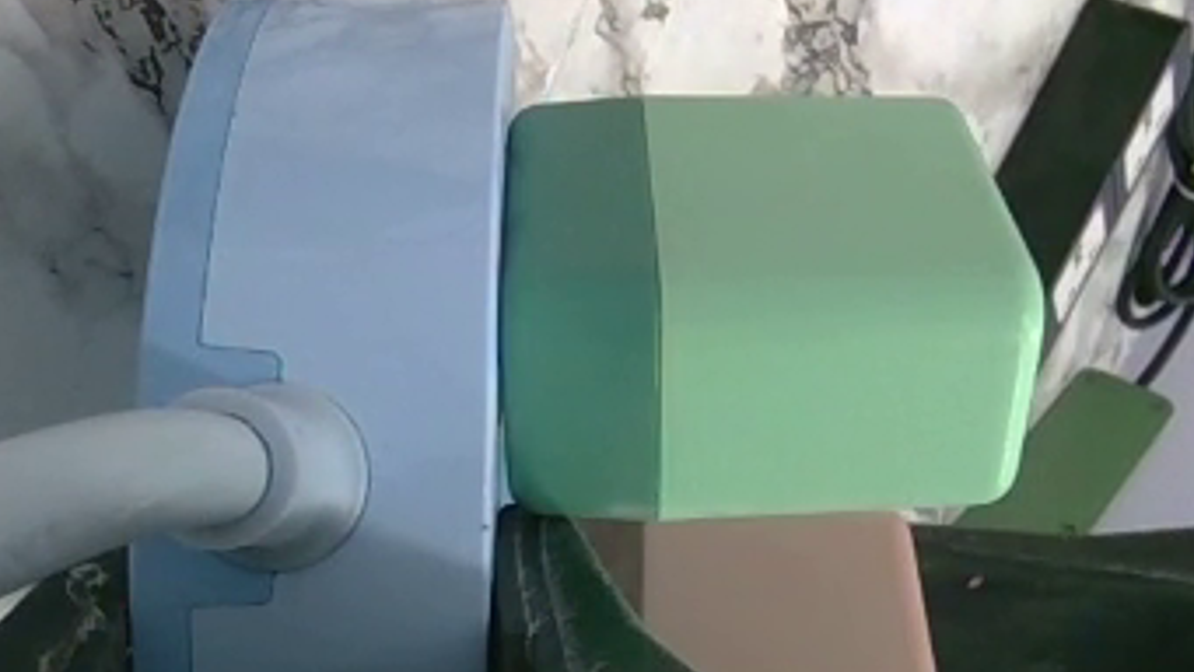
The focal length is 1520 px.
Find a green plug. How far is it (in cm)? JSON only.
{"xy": [775, 309], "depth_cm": 12.7}
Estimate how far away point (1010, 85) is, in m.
0.449
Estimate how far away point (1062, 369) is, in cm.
71.1
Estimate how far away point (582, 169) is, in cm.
13.8
